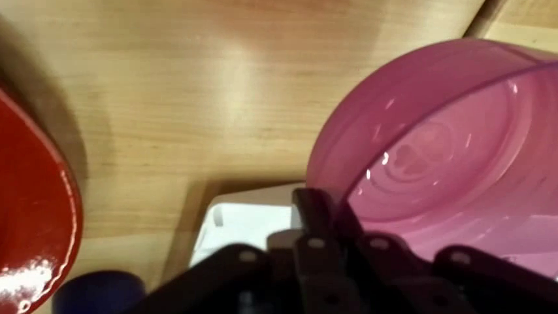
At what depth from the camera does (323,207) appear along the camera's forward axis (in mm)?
154

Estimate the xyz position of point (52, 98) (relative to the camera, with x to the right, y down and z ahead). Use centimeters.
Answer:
(-10.1, -2.6, 20.7)

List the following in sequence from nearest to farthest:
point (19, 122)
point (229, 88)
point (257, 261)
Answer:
point (257, 261) < point (19, 122) < point (229, 88)

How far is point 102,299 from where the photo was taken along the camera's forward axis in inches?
11.43

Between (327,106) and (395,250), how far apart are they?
0.508 ft

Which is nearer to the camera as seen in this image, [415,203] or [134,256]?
[415,203]

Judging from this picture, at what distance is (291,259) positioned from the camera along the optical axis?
127mm

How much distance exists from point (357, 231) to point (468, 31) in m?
0.18

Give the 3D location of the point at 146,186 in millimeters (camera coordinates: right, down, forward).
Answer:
(-75, 16, 265)

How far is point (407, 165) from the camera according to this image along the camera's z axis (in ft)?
0.67

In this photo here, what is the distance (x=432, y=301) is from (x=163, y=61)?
0.525ft

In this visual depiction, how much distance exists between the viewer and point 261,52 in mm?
231

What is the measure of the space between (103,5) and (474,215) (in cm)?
17.8

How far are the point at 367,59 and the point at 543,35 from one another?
115 millimetres

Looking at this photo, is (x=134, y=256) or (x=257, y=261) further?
(x=134, y=256)

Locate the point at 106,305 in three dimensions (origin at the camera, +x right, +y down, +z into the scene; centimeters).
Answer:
(-10.8, 9.3, 28.8)

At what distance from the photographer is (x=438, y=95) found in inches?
5.35

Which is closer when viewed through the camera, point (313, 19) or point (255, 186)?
point (313, 19)

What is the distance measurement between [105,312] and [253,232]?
0.10 m

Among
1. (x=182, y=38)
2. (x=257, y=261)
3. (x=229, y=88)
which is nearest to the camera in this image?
(x=257, y=261)

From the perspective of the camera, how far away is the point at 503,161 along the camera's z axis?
8.07 inches

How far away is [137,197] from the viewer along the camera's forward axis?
0.881ft

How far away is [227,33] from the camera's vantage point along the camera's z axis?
217mm
